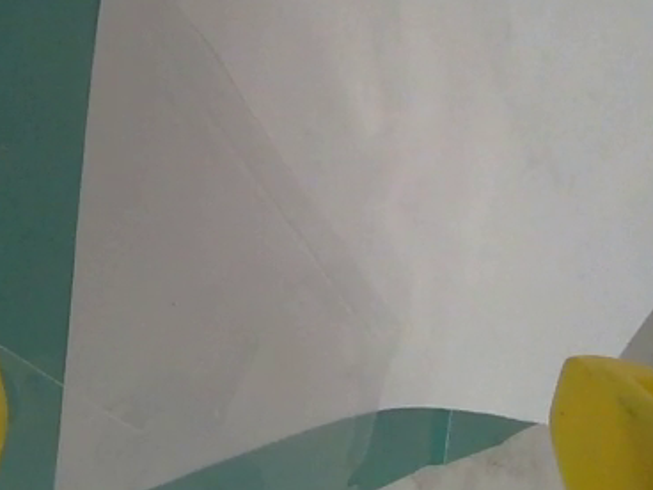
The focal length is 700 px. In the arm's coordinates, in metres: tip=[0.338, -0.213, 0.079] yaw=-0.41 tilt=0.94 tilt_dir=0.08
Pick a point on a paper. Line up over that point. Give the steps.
Paper: at (419, 139)
Going straight down, the gripper lands at: (24, 292)
Gap right in the picture ≈ 0.128 m
Gap up in the picture ≈ 0.024 m
Picture right, in the arm's axes = (cos(yaw), sin(yaw)) = (cos(-0.41), sin(-0.41)) = (0.917, -0.399)
Picture up, in the arm's axes = (-sin(yaw), cos(yaw)) = (0.399, 0.917)
Move = gap right × picture right + gap up × picture up = 0.128 × (0.917, -0.399) + 0.024 × (0.399, 0.917) = (0.127, -0.029) m
New position = tip + move = (0.338, -0.213) + (0.127, -0.029) = (0.465, -0.242) m
Length of the move = √(0.127² + (-0.029)²) = 0.130 m
Already lined up (within 0.02 m)? 0.130 ≥ 0.02, so no
